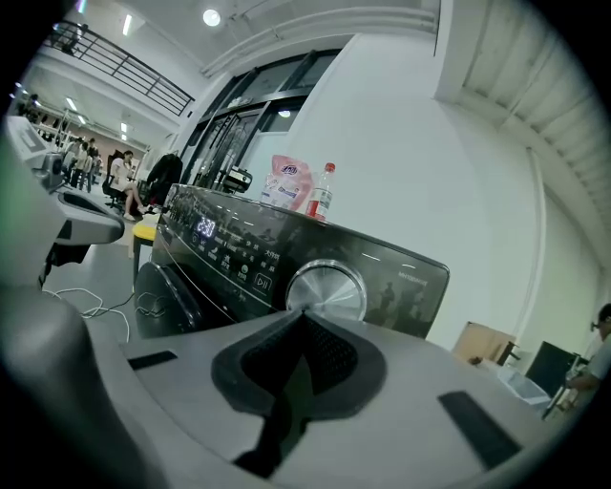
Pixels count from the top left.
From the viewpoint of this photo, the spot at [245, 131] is 1.832 m away.
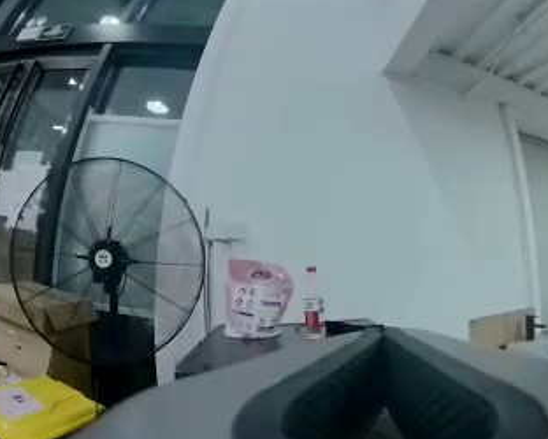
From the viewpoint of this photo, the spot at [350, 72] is 1.503 m away.
